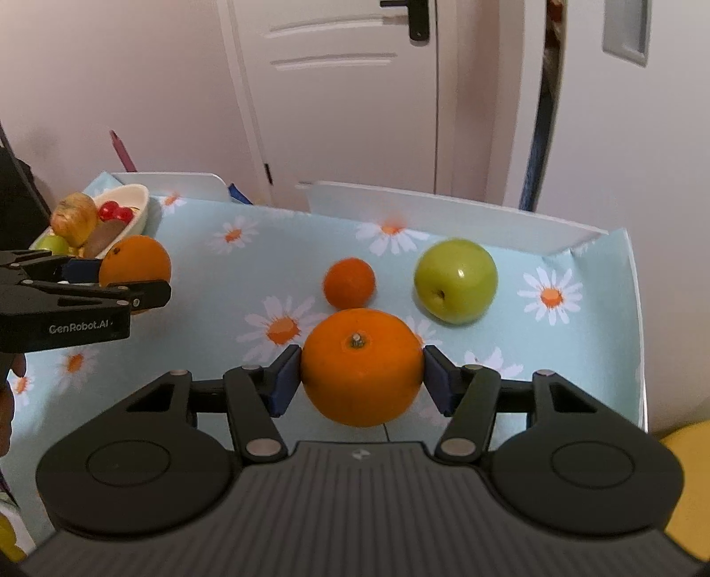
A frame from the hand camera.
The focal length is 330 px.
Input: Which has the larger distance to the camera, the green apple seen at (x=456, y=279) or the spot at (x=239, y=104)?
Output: the spot at (x=239, y=104)
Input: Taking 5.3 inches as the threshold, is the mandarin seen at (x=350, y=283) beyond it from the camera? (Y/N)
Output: Y
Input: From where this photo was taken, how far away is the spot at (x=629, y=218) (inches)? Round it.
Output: approx. 10 inches
